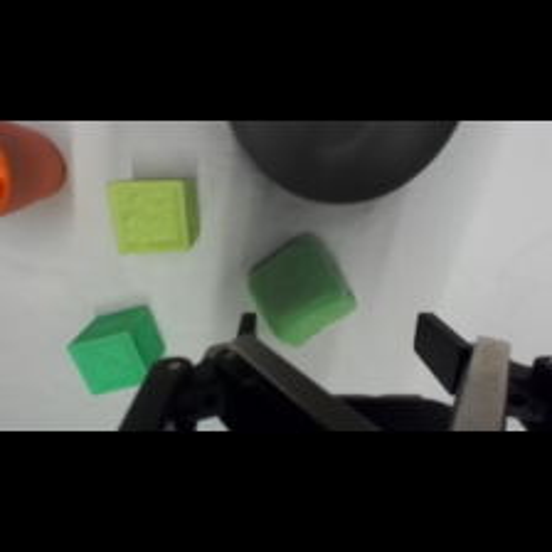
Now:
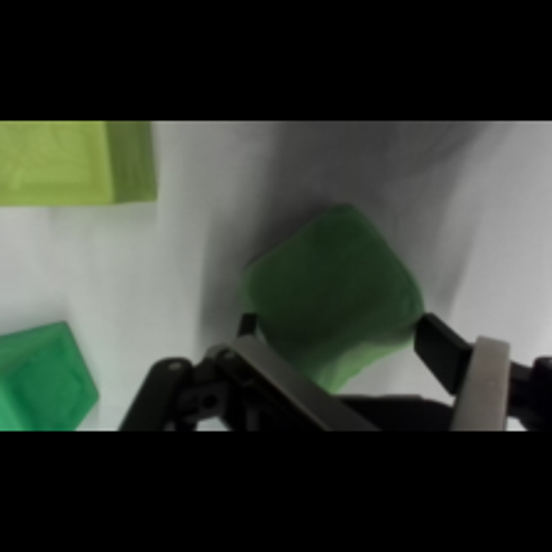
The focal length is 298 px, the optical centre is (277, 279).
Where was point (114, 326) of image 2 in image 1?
[174, 307]
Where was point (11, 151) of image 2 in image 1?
[142, 228]
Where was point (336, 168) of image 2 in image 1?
[301, 216]
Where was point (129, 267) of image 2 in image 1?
[183, 273]
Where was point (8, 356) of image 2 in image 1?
[126, 323]
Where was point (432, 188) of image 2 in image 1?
[358, 225]
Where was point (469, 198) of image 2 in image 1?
[380, 230]
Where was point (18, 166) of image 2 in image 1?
[145, 234]
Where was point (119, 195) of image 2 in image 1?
[190, 245]
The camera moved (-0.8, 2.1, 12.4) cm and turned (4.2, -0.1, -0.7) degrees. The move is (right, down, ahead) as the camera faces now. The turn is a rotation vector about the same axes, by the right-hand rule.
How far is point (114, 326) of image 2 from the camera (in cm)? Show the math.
Same point in image 1: (174, 307)
Lens distortion: small
Without the rotation = (174, 307) rotated by (-4.2, 0.1, 0.7) degrees = (173, 328)
Disparity in x = 173 - 114 = 59 px
Pixels from centre = 173 - 277 = -104 px
Depth = (focal length * move right - pixels from centre * move ahead) / disparity = (298 * (-0.8) - (-104) * 12.4) / 59 = (-238.4 - (-1289.6)) / 59 = 1051.2 / 59 = 17.8 cm
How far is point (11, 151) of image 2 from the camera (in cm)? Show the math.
Same point in image 1: (142, 228)
Lens distortion: small
Without the rotation = (142, 228) rotated by (-4.2, 0.1, 0.7) degrees = (144, 249)
Disparity in x = 144 - 11 = 133 px
Pixels from centre = 144 - 277 = -133 px
Depth = (focal length * move right - pixels from centre * move ahead) / disparity = (298 * (-0.8) - (-133) * 12.4) / 133 = (-238.4 - (-1649.2)) / 133 = 1410.8 / 133 = 10.6 cm
